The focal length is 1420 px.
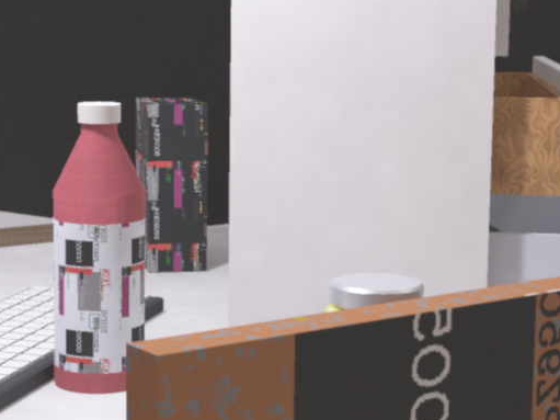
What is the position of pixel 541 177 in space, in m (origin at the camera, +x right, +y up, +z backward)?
(0.211, 0.027, -1.151)

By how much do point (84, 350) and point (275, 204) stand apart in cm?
22.9

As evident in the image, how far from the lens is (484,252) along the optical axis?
3.753 ft

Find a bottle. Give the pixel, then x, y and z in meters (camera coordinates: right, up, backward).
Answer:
[98,258], at (-0.127, -0.034, -0.990)

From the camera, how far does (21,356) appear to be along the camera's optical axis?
1.04 meters

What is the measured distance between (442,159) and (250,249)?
0.17 m

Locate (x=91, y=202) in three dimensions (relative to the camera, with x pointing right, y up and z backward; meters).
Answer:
(-0.131, 0.005, -0.984)

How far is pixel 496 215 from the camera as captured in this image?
1.56 meters

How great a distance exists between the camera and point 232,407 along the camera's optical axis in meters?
0.48

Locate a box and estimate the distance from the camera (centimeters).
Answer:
(173, 182), 143.4 centimeters

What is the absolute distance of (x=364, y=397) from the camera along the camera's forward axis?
1.706 ft

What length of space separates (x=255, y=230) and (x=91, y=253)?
0.20 m

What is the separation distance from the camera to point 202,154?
4.713 ft

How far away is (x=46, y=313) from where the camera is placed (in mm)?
1186

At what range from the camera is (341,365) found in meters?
0.51

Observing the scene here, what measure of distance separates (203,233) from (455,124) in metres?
0.40
